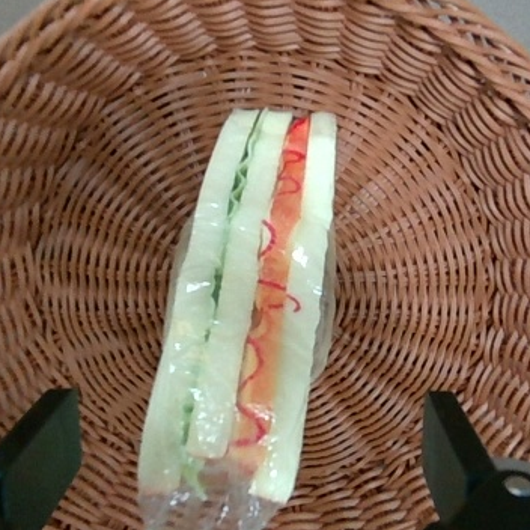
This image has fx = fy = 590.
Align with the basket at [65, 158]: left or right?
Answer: Looks like left.
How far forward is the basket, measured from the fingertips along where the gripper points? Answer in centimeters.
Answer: The basket: 11.8 centimetres.
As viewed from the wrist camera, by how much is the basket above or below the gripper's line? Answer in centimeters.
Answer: I'd say 5.9 centimetres up.
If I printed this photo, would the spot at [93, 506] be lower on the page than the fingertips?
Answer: Yes.
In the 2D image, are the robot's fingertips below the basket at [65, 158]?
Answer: Yes.
